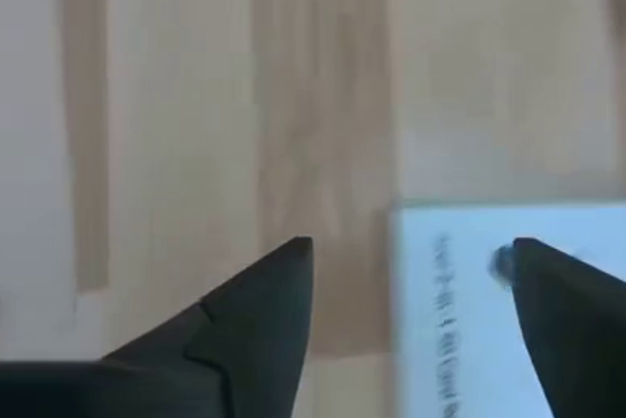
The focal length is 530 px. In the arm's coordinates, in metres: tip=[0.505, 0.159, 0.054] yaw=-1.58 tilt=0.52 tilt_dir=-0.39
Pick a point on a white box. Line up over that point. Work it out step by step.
White box: at (472, 404)
Going straight down, the gripper lands at: (355, 244)
Error right in the image ~ 0.039 m
Error up in the image ~ -0.052 m
Image right, in the arm's axes = (cos(yaw), sin(yaw)) = (cos(-1.58), sin(-1.58)) = (-0.009, -1.000)
Image up, in the arm's axes = (-sin(yaw), cos(yaw)) = (1.000, -0.009)
Move = error right * image right + error up * image up = 0.039 * (-0.009, -1.000) + (-0.052) * (1.000, -0.009) = (-0.052, -0.039) m
Target = tip + move = (0.505, 0.159) + (-0.052, -0.039) = (0.453, 0.120) m
Distance to move = sqrt((-0.052)**2 + (-0.039)**2) = 0.065 m
Already lined up (within 0.02 m)? 0.065 >= 0.02, so no
